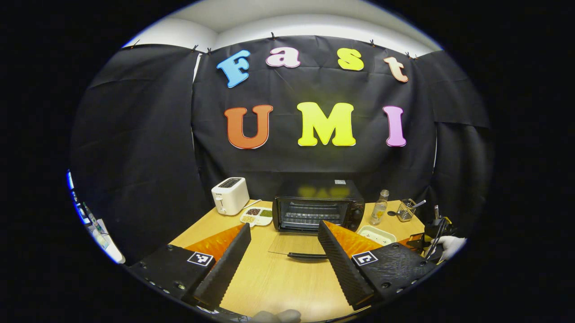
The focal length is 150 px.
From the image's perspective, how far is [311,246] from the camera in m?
0.440

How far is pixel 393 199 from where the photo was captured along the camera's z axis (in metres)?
0.763

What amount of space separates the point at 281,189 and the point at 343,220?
0.282m

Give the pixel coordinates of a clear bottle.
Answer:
(379, 207)

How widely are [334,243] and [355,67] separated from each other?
1.082 meters

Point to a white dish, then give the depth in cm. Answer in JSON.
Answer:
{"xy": [376, 234], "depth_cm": 43.2}

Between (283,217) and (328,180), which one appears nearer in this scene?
(283,217)

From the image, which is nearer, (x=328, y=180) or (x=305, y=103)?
(x=328, y=180)

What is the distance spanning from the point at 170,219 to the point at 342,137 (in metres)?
1.220

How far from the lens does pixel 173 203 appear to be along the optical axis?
66.7cm

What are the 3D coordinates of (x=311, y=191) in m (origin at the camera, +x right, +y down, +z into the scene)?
(0.093, 0.116, 0.527)

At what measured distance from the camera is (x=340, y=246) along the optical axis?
8.9 cm

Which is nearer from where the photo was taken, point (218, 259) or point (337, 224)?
point (218, 259)

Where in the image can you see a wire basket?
[406, 210]

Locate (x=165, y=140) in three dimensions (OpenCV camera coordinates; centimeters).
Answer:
(-71.3, -16.4, 60.8)

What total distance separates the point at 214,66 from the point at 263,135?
76.5cm

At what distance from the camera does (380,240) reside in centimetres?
38.9

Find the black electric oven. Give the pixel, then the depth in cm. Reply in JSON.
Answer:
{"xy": [314, 208], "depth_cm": 62.9}

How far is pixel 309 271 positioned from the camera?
31.6cm

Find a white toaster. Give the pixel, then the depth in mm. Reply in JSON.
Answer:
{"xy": [230, 194], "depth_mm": 630}

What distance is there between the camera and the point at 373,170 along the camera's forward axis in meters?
0.758

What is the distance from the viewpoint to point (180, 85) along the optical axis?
1.976 feet
